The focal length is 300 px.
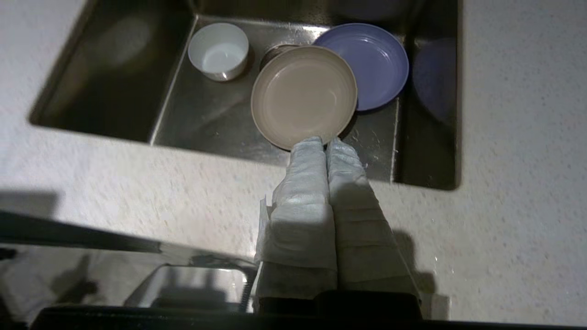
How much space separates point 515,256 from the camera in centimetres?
26.9

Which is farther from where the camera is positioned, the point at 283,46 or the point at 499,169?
the point at 283,46

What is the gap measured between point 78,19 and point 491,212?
0.55 metres

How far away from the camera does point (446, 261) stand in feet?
0.89

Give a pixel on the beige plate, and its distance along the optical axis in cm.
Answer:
(303, 94), 53.3 cm

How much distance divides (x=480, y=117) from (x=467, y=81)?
0.140 ft

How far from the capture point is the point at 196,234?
0.957ft

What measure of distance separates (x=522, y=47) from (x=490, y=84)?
0.06 metres

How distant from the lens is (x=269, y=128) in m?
0.53

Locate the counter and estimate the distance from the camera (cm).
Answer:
[518,137], 30.2 cm

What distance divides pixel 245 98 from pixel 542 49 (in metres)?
0.45

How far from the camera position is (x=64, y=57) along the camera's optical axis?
37.8cm

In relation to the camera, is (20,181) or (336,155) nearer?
(336,155)

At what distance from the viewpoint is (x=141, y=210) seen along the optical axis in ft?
0.99

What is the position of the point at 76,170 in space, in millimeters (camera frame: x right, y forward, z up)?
(-239, 321, -3)

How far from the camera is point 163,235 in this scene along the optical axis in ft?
0.96

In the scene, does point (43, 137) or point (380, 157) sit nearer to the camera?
point (43, 137)

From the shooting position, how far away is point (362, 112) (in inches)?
21.29

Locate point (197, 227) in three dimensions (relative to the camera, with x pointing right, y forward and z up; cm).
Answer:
(-9.7, 29.4, -6.0)
